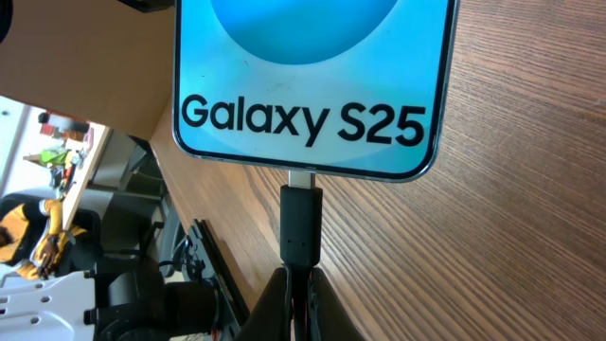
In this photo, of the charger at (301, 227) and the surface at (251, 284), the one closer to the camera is the charger at (301, 227).
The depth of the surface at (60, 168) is 1866 mm.
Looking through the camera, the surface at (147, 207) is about 2367 mm away.
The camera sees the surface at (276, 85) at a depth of 77 mm.
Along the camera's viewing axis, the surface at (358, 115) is 72 mm out.
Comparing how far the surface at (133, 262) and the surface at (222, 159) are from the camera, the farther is the surface at (133, 262).
